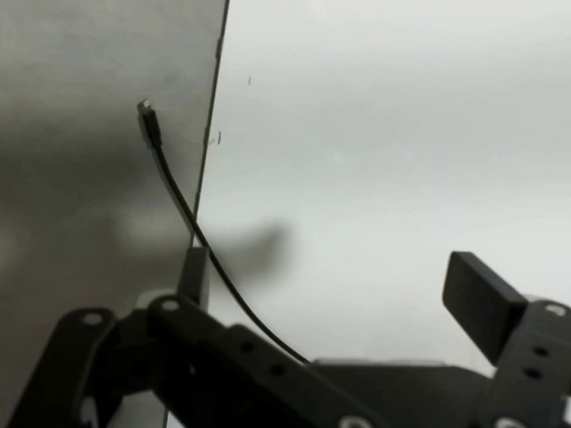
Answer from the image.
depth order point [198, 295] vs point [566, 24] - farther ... point [566, 24]
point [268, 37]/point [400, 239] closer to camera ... point [268, 37]
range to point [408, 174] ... 259 millimeters
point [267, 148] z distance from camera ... 250 millimeters
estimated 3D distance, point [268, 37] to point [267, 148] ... 60 millimeters
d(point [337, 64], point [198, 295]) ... 153 millimeters
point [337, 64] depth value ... 228 millimeters
